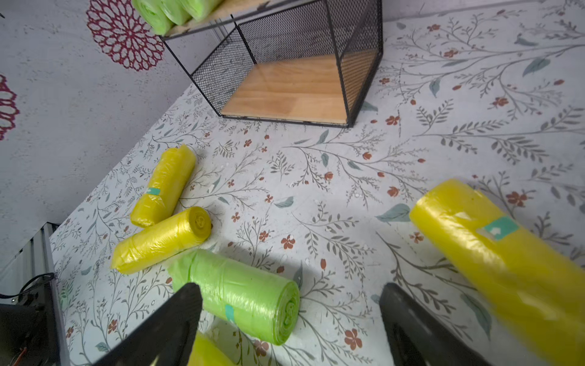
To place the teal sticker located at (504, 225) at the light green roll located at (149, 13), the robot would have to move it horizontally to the left in the image.
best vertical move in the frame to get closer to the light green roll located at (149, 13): up
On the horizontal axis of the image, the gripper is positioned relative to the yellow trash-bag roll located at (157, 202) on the right.
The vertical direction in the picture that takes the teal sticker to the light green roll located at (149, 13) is up.
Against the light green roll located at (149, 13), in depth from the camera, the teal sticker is closer.
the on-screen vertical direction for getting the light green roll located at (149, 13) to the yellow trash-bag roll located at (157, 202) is down
